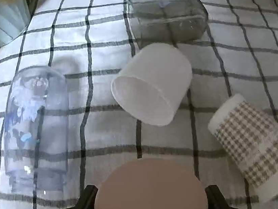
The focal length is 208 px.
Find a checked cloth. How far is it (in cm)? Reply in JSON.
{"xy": [238, 48], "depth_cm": 26.4}
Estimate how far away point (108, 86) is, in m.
0.242
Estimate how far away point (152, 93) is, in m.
0.178
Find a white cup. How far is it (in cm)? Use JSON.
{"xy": [152, 89], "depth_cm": 17.2}
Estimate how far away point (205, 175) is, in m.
0.208
